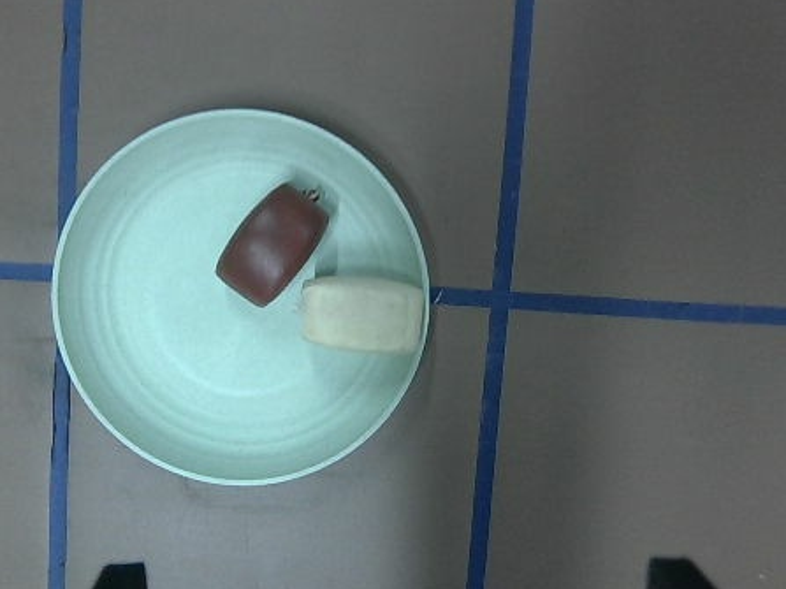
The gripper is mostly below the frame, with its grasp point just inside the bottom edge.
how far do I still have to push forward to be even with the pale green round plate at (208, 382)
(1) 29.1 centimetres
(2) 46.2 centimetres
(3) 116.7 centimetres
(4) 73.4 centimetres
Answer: 1
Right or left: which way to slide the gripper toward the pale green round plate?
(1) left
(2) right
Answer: 1
